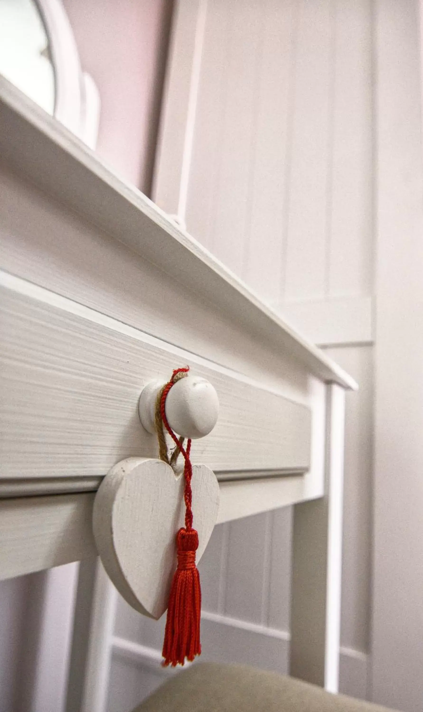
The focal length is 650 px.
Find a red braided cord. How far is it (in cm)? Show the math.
Location: (181, 449)
Edges: (174, 369), (191, 527)
Size in the image = sqrt((191 - 174)^2 + (527 - 369)^2) = 159 px
Physical size ≈ 8.2 cm
Depth = focal length * physical size / size in the image = 650 * 8.2 / 159 = 33.5 cm
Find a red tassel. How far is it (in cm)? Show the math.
Location: (186, 567)
Edges: (179, 368), (184, 661)
Size in the image = sqrt((184 - 179)^2 + (661 - 368)^2) = 293 px
Physical size ≈ 14.7 cm
Depth = focal length * physical size / size in the image = 650 * 14.7 / 293 = 32.6 cm
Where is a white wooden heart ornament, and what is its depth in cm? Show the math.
Location: (149, 527)
Edges: (128, 602), (165, 463)
Size in the image = sqrt((165 - 128)^2 + (602 - 463)^2) = 144 px
Physical size ≈ 7.0 cm
Depth = focal length * physical size / size in the image = 650 * 7.0 / 144 = 31.6 cm
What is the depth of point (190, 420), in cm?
31.5
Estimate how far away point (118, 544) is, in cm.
30.3
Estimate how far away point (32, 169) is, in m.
0.293
